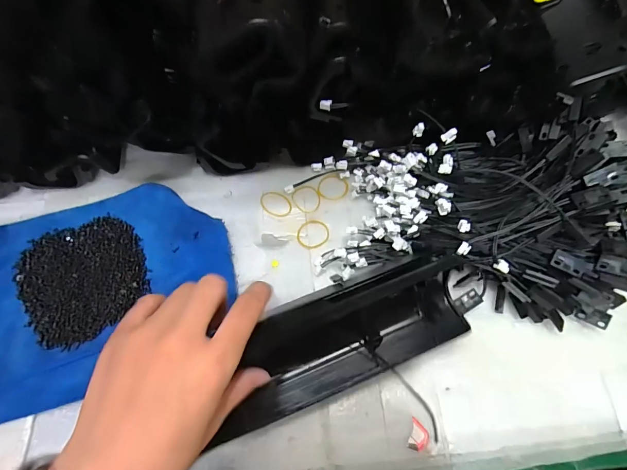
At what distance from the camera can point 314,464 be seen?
26.9 centimetres

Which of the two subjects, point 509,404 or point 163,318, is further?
point 509,404

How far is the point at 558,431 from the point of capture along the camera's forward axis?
0.912 ft

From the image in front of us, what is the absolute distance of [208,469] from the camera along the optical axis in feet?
0.877

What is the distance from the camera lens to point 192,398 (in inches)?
7.45

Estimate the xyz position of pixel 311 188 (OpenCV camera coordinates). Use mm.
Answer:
(-2, -47, 368)

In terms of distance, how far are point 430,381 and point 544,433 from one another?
9.3cm

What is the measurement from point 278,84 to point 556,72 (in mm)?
232

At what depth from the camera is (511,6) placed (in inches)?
12.89

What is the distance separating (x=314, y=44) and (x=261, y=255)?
183 millimetres

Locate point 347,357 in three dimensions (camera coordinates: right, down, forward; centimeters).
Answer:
(2.5, 9.2, 27.4)

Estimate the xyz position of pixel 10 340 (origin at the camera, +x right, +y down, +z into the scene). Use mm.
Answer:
(-251, 88, 300)

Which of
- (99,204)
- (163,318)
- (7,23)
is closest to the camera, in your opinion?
(163,318)

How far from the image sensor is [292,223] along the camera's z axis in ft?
1.153

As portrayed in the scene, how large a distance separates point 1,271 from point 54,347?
3.62 inches

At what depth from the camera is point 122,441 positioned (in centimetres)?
17.4

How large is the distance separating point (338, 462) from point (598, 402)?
21.0 cm

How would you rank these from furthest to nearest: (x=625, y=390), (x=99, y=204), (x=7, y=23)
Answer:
(x=99, y=204) → (x=625, y=390) → (x=7, y=23)

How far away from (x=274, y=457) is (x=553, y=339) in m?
0.246

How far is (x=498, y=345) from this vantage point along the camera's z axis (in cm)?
30.1

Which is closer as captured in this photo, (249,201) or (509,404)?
(509,404)

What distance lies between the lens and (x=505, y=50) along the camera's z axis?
1.039ft

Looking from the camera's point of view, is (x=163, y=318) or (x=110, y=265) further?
(x=110, y=265)
